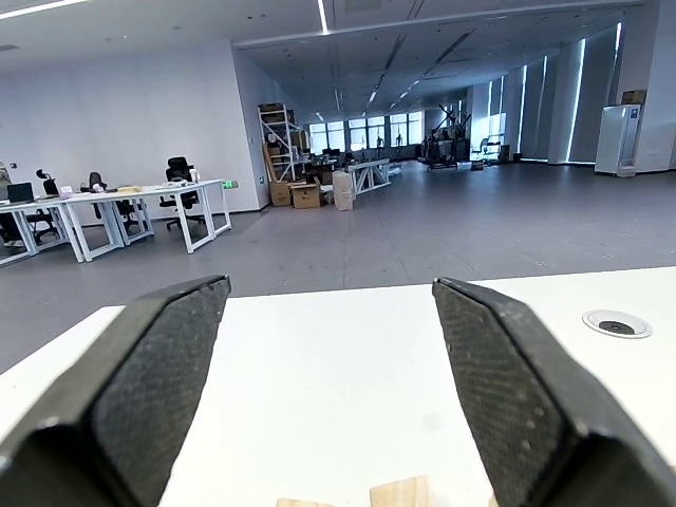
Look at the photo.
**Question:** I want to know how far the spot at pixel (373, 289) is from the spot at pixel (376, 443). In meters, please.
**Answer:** Approx. 0.254 meters.

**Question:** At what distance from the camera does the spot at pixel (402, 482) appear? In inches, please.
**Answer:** Approx. 7.1 inches.

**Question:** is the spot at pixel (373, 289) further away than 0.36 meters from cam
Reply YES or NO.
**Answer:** YES.

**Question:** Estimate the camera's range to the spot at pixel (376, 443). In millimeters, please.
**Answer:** Approx. 243 millimeters.

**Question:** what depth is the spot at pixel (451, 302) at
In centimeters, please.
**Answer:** Approx. 8.7 centimeters.

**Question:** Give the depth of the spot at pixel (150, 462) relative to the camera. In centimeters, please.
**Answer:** Approx. 6.4 centimeters.

